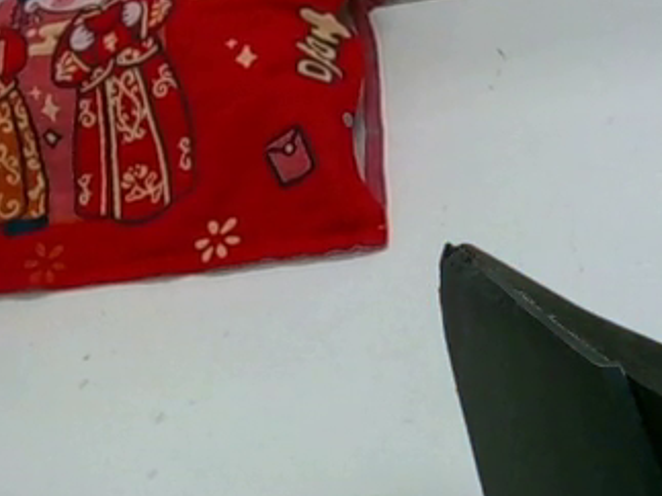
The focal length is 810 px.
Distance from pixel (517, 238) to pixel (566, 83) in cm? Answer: 18.3
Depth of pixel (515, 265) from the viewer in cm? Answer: 61.1
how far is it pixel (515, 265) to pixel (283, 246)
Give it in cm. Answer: 18.8
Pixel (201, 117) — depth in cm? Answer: 69.7
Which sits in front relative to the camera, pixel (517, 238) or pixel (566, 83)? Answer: pixel (517, 238)
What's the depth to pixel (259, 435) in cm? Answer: 58.0
